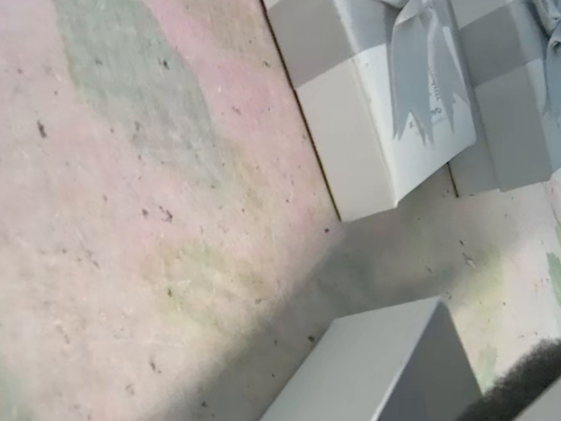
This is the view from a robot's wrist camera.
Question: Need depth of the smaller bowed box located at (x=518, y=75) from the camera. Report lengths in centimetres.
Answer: It's about 21.6 cm away.

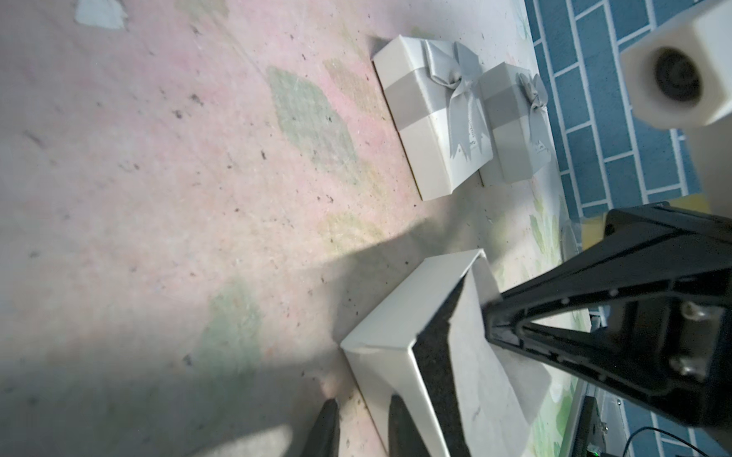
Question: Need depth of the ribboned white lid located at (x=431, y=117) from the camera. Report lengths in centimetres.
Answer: It's about 13.8 cm away.

